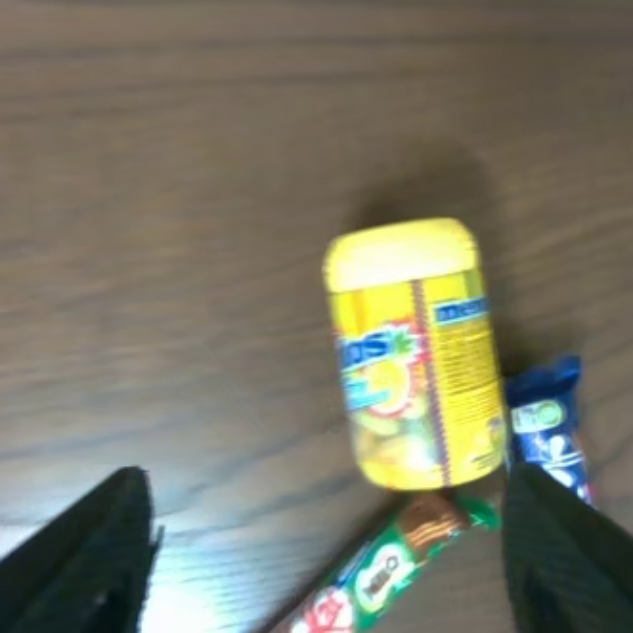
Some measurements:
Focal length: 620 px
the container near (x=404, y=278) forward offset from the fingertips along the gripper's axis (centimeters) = 11.8
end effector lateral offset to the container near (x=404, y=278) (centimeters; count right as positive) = 2.8
